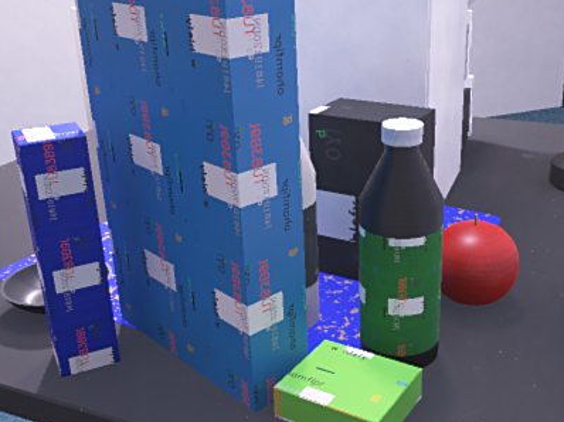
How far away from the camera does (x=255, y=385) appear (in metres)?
0.55

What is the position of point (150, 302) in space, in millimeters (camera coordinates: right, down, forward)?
(-110, 77, 638)

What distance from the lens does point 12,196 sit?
1.01 meters

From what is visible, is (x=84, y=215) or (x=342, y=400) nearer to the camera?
(x=342, y=400)

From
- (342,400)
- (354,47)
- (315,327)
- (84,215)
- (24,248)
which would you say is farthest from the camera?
(24,248)

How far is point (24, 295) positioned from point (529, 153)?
0.72 m

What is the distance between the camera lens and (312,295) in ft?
2.15

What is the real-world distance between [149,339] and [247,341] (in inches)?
6.16

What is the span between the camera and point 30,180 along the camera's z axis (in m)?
0.55

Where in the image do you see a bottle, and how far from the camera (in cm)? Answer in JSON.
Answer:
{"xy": [401, 251], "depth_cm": 55.3}

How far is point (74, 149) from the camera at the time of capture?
0.56 m

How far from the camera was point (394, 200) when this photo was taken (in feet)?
1.78

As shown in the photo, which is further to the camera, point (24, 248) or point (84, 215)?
point (24, 248)

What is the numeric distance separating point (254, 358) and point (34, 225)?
0.622 feet

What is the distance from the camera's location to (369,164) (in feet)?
2.25

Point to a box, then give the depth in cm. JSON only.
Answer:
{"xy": [349, 395], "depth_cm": 52.5}

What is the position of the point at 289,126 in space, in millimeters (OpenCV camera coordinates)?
(5, -57, 503)

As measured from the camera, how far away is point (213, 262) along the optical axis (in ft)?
1.77

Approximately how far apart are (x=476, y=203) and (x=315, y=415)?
1.545 feet
